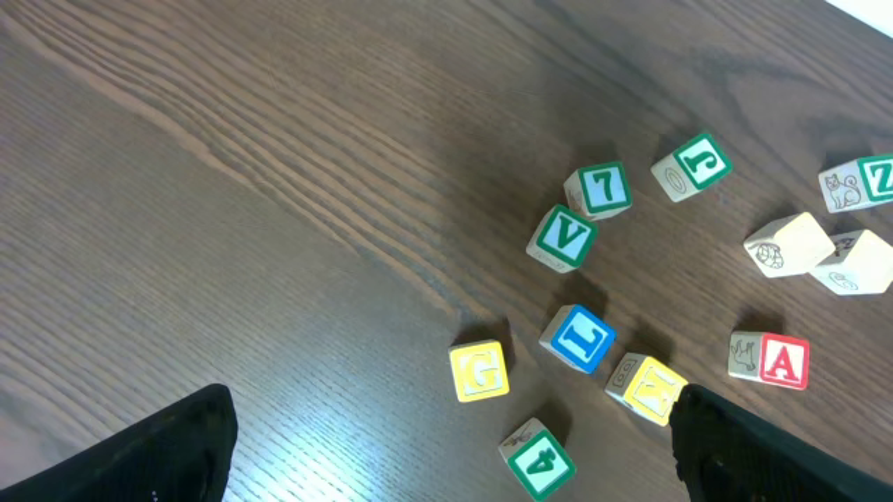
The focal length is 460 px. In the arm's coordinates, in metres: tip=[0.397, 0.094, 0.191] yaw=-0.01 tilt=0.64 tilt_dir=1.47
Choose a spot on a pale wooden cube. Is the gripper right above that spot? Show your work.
Pale wooden cube: pixel (854, 271)
Going straight down, the gripper lands at: (428, 358)
Error right in the image ≈ 0.263 m
Error up in the image ≈ 0.055 m
Image right, in the arm's axes = (cos(yaw), sin(yaw)) = (cos(-0.01), sin(-0.01)) = (1.000, -0.010)
Image up, in the arm's axes = (-sin(yaw), cos(yaw)) = (0.010, 1.000)
Move = error right · image right + error up · image up = 0.263 · (1.000, -0.010) + 0.055 · (0.010, 1.000) = (0.264, 0.052) m
Goal = tip + move = (0.397, 0.094) + (0.264, 0.052) = (0.661, 0.146) m
Length of the move = √(0.264² + 0.052²) = 0.269 m
Lined up (within 0.02 m)? 0.269 ≥ 0.02, so no
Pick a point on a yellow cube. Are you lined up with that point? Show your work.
Yellow cube: pixel (476, 357)
Going straight down, the gripper lands at: (428, 358)
Error right in the image ≈ 0.027 m
Error up in the image ≈ 0.002 m
Image right, in the arm's axes = (cos(yaw), sin(yaw)) = (cos(-0.01), sin(-0.01)) = (1.000, -0.010)
Image up, in the arm's axes = (-sin(yaw), cos(yaw)) = (0.010, 1.000)
Move = error right · image right + error up · image up = 0.027 · (1.000, -0.010) + 0.002 · (0.010, 1.000) = (0.027, 0.002) m
Goal = tip + move = (0.397, 0.094) + (0.027, 0.002) = (0.424, 0.096) m
Length of the move = √(0.027² + 0.002²) = 0.027 m
Lined up (within 0.02 m)? 0.027 ≥ 0.02, so no
